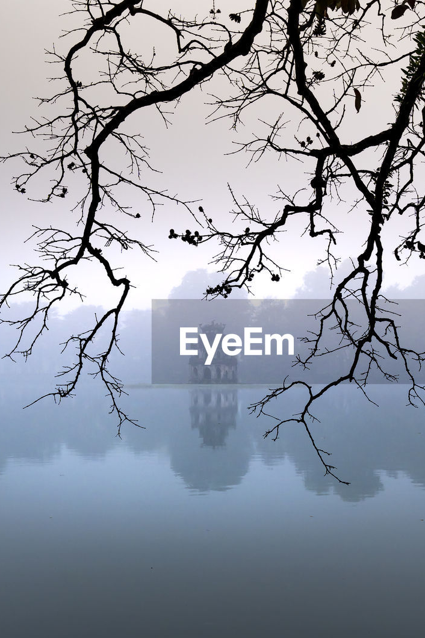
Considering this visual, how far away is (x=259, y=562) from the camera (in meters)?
7.05

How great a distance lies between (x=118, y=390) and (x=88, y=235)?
2.85 feet

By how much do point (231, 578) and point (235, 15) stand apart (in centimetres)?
501

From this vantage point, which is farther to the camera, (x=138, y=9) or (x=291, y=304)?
(x=291, y=304)

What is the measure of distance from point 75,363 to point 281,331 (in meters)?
48.6

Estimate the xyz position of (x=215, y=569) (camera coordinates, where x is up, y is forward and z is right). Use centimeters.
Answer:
(-252, 686, 3)

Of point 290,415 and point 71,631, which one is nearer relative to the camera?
point 71,631

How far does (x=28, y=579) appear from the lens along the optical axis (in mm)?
6637

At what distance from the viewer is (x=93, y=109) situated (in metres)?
3.86

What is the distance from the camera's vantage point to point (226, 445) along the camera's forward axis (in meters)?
16.0

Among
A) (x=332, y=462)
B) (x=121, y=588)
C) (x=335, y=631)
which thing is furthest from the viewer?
(x=332, y=462)

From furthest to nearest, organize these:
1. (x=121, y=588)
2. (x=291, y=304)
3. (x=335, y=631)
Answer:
(x=291, y=304), (x=121, y=588), (x=335, y=631)

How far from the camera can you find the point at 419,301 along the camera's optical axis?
53.0 m

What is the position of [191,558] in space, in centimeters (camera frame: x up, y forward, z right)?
(-256, 727, -22)

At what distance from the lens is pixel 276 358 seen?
46412 millimetres

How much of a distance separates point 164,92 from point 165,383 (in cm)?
4182

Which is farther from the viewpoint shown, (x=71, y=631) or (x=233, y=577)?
(x=233, y=577)

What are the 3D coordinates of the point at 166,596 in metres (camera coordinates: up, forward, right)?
(-2.51, 6.16, -0.42)

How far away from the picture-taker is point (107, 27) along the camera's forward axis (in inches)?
147

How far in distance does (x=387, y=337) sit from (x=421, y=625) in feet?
159

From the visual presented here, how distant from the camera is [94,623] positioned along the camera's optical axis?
559cm

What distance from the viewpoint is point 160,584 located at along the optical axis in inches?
254

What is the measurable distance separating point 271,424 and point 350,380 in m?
17.4
